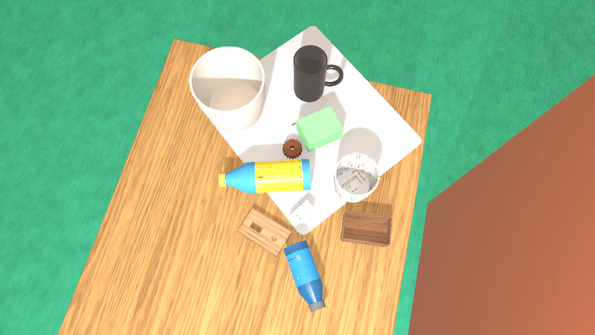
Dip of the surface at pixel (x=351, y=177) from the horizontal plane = 0 deg
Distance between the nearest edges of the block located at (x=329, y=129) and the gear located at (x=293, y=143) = 0.7 centimetres
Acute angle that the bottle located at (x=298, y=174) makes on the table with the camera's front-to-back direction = 86 deg
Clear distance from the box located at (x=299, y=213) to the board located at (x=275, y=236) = 1.4 centimetres
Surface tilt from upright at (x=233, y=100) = 90 deg
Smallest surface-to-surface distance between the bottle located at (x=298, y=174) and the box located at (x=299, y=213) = 1.8 centimetres
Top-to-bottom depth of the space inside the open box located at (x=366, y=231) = 2.6 centimetres
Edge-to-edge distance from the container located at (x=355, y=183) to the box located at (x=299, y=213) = 5.4 centimetres
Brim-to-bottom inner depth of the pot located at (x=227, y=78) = 11.3 centimetres
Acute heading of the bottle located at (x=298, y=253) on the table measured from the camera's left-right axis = 70 deg
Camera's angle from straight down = 18 deg
